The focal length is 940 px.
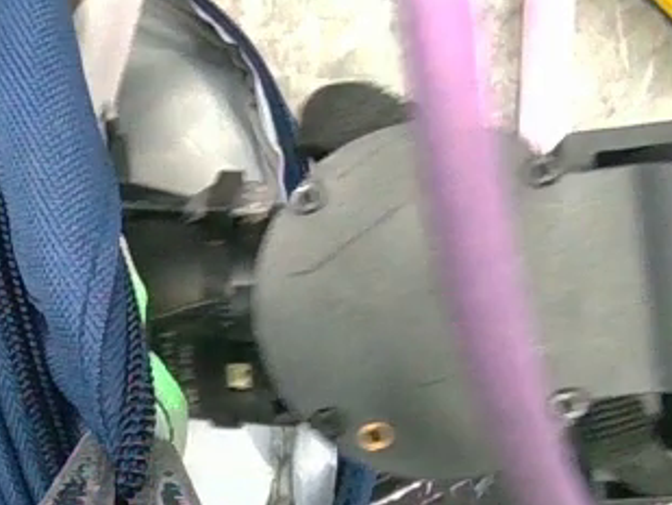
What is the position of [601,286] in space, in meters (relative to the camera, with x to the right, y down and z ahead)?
(0.041, 0.006, 0.158)

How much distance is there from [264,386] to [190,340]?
0.066 ft

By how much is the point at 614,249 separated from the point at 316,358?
0.050 metres

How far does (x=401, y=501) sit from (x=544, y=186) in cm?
27.4

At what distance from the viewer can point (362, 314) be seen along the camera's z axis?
15.8 centimetres

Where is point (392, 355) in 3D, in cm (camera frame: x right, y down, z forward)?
(0.9, 1.7, 15.7)

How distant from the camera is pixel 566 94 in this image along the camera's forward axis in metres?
0.450

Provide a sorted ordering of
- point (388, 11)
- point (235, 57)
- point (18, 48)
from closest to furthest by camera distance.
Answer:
1. point (18, 48)
2. point (235, 57)
3. point (388, 11)

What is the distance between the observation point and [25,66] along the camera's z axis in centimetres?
14.5

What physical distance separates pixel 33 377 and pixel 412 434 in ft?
0.213

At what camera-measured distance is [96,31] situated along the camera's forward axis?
19.2cm

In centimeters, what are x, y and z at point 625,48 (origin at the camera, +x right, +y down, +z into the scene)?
(13.3, -9.4, 47.9)

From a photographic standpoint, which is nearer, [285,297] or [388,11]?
[285,297]

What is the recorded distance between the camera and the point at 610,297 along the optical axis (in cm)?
15.8

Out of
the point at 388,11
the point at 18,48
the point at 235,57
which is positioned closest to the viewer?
the point at 18,48

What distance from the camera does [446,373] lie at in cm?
15.5

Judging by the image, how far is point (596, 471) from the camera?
219 millimetres

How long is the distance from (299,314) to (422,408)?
2.6 cm

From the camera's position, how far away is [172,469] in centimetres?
12.1

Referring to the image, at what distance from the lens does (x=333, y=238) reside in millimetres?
160

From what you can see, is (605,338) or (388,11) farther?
(388,11)
